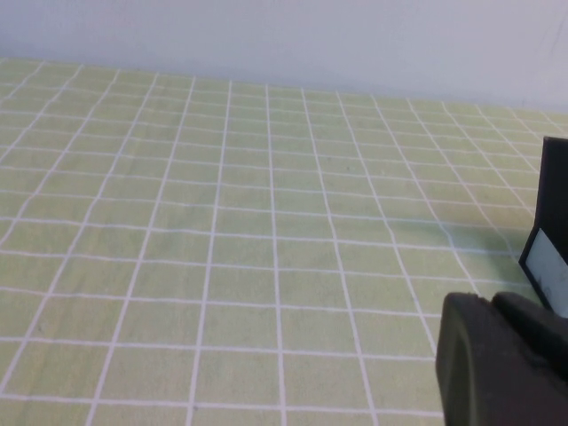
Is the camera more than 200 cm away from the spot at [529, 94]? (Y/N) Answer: N
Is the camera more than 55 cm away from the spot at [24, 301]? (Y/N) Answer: N
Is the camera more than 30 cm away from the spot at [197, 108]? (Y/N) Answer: Y
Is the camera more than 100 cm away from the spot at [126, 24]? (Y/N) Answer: N
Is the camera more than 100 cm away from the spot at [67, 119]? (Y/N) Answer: N
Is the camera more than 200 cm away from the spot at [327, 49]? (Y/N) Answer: N
